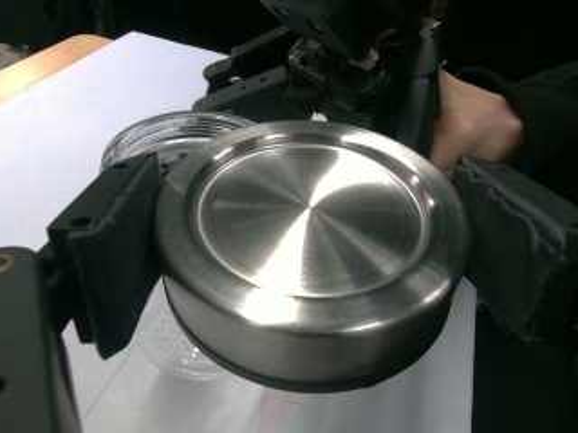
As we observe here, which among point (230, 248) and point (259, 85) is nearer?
point (230, 248)

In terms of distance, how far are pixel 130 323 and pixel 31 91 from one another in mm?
464

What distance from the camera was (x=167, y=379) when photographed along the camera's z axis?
229 millimetres

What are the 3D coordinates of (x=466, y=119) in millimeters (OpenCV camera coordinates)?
(76, -42, 169)

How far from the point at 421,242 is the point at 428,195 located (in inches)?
0.61

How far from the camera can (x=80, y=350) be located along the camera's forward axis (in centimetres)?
23.6

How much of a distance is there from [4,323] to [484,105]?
20.0 centimetres

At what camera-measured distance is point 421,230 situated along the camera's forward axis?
0.310ft

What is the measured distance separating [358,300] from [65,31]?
5.849 feet

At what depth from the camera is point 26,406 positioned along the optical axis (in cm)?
4.5

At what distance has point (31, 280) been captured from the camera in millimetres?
65

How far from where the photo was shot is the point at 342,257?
8.9 centimetres

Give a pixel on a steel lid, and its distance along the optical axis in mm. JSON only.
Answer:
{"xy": [309, 248], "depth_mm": 92}

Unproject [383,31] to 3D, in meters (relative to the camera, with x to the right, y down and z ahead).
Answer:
(0.033, -0.064, 0.136)

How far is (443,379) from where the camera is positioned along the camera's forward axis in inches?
9.64

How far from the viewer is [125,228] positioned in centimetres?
8.2

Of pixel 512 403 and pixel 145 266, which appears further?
pixel 512 403

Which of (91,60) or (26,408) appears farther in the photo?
(91,60)
